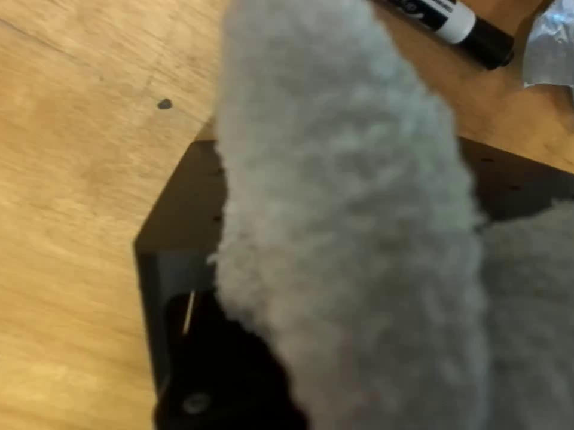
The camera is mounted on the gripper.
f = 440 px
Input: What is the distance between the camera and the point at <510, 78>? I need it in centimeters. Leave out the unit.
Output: 22.3
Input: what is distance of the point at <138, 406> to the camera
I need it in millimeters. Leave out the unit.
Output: 264
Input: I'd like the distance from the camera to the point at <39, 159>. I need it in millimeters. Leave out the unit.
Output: 215
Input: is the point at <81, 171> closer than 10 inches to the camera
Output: yep
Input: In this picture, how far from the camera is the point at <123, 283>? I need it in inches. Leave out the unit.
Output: 9.4
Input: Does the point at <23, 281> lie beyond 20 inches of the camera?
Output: nope
